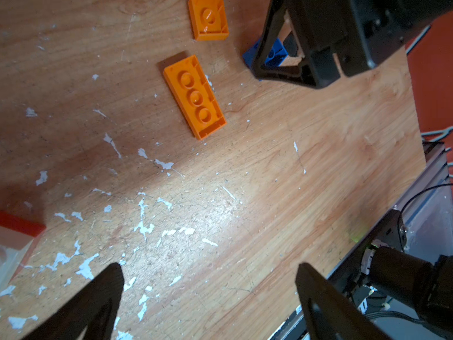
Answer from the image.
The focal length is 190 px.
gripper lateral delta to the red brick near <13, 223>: Left: 13.3 cm
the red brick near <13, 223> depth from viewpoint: 13.0 cm
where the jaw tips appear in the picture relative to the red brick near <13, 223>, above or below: Below
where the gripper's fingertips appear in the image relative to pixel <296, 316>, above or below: Above
